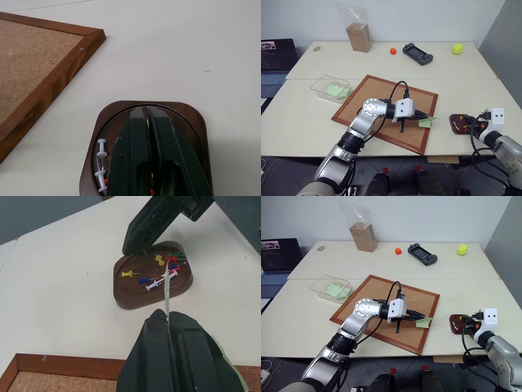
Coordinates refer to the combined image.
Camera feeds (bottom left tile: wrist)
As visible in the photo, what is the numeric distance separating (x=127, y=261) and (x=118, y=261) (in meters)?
0.014

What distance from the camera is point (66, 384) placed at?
0.211 metres

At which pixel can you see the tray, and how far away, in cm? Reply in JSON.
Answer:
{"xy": [129, 288], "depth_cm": 27.4}

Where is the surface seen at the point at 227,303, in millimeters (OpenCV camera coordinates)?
(89, 9, 222)

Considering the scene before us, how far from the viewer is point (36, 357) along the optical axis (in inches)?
9.69

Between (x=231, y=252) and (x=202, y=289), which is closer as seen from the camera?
(x=202, y=289)

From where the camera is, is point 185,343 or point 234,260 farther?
point 234,260

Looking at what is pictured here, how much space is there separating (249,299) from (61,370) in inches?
7.08

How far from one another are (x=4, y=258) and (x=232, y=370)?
55.2cm

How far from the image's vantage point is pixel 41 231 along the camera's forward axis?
1.845 feet

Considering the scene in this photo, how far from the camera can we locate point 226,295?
229mm

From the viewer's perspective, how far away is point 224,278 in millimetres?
246

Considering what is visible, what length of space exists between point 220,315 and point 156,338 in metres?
0.162

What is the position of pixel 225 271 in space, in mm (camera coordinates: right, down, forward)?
(99, -23, 252)

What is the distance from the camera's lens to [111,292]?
299mm

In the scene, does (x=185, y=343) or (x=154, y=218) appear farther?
(x=154, y=218)

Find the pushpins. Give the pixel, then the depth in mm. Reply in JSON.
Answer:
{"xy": [161, 261], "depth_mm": 280}

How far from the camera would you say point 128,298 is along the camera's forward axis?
0.265 meters

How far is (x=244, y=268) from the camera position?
9.62 inches
